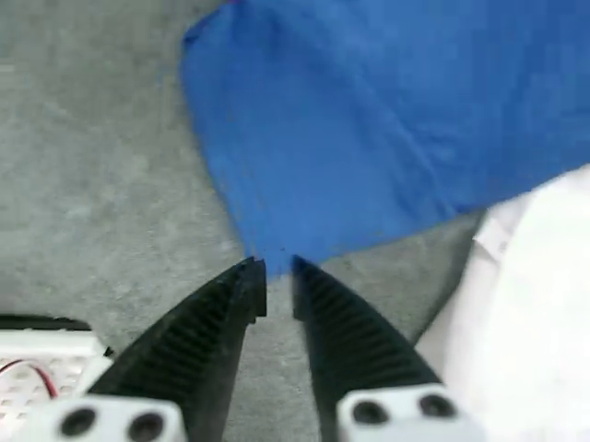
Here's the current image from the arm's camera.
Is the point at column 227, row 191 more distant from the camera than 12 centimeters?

yes

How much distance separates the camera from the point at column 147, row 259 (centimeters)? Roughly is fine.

about 19 centimeters

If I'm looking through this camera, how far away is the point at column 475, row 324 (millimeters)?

about 208 millimeters

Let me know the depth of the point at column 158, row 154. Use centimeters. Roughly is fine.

about 18 centimeters

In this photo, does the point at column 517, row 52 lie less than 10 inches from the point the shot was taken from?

yes

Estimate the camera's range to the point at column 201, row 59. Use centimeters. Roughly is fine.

about 17 centimeters

